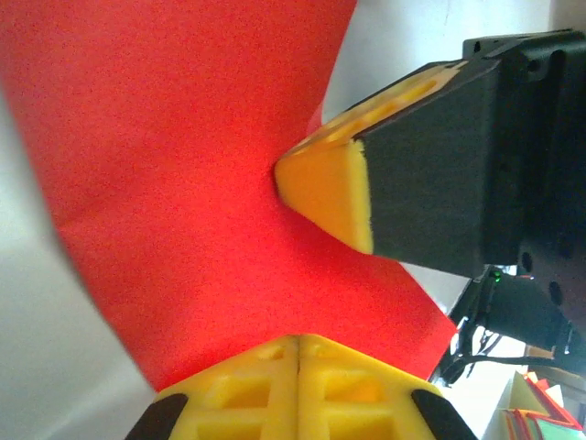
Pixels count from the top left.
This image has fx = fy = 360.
**I'd like the distance from the camera to the spot at [415, 126]. In metres, please.**
0.091 m

**the spot at [278, 300] vs the spot at [179, 140], which is further away**
the spot at [278, 300]

**Check whether the distance from the camera to the spot at [535, 180] is below 0.05 m.**
no

**Is the spot at [184, 197] or is the spot at [404, 388] the farther one from the camera?**
the spot at [184, 197]

**How far into the scene is the spot at [352, 326], counting from the camera in metres?**
0.181 m

